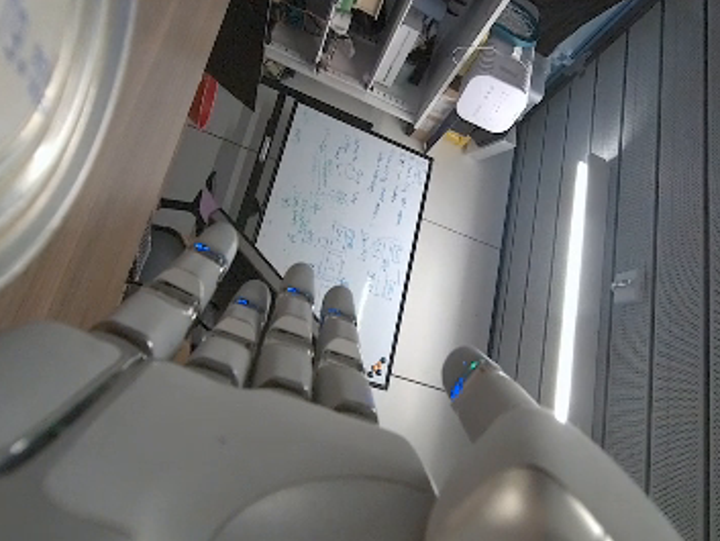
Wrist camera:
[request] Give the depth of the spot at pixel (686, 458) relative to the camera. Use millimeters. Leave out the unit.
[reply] 1387
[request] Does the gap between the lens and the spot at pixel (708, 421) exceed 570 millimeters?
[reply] yep
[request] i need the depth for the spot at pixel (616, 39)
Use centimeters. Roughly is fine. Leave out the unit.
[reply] 230
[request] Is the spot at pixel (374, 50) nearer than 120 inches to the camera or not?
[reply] yep
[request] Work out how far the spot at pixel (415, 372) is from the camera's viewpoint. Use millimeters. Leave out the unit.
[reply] 2455
